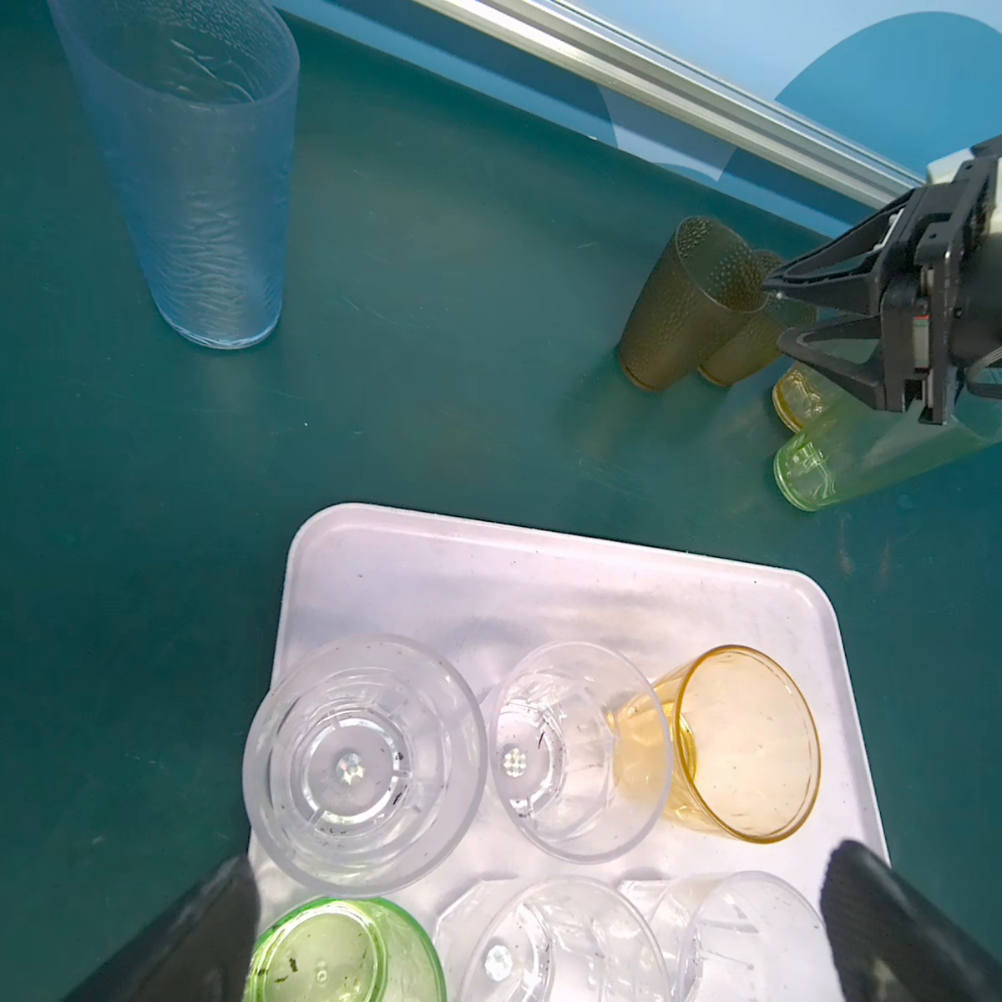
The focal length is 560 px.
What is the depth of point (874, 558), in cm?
48.5
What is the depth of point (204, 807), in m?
0.246
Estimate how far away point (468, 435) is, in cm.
36.4
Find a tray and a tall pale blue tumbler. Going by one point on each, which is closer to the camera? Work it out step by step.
Tray: pixel (484, 589), depth ≈ 32.8 cm
Tall pale blue tumbler: pixel (184, 71), depth ≈ 23.8 cm
Comparison: 23.8 < 32.8
Closer: tall pale blue tumbler
